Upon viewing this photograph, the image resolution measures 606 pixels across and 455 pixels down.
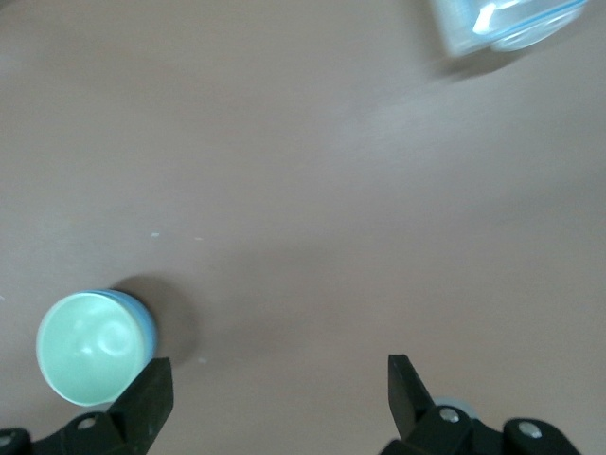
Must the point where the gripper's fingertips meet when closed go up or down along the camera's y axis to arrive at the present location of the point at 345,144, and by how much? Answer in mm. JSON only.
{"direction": "up", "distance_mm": 164}

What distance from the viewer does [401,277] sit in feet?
1.535

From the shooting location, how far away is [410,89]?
0.443 meters

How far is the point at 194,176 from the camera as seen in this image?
1.537ft

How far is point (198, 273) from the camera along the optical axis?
1.579 feet

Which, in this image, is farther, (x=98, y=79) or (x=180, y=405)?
(x=180, y=405)

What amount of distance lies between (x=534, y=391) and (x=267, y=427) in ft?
1.172

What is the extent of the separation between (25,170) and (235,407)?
0.420 metres

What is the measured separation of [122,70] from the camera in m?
0.458

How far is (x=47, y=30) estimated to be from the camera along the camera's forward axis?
17.97 inches

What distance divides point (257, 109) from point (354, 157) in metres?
0.136

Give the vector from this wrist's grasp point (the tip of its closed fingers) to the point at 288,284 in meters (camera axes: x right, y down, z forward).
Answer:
(-0.011, 0.013, 0.313)

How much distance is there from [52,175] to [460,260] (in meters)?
0.537

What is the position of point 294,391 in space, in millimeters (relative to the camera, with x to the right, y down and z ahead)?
(-14, 218, 492)

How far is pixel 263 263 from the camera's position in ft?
1.561

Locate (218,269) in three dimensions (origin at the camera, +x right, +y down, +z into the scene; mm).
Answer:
(-114, 53, 479)

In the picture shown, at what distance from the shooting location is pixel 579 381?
1.536 feet

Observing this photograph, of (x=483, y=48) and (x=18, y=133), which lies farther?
(x=18, y=133)

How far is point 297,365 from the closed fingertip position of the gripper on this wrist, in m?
0.347

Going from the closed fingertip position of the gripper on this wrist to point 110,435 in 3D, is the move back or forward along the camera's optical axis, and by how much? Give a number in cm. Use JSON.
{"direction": "back", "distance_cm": 6.6}

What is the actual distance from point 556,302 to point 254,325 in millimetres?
387

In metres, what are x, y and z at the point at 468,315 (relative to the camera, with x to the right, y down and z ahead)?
(0.209, 0.110, 0.467)

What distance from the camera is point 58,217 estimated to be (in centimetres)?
47.7

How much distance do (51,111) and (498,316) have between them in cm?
63.1
